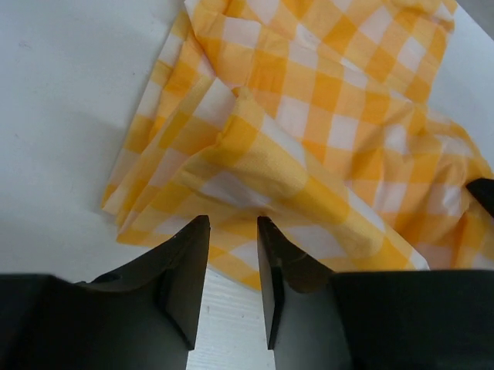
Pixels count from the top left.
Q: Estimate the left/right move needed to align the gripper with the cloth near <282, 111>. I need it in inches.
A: 1 to the right
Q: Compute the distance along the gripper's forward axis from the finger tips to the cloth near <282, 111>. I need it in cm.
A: 10
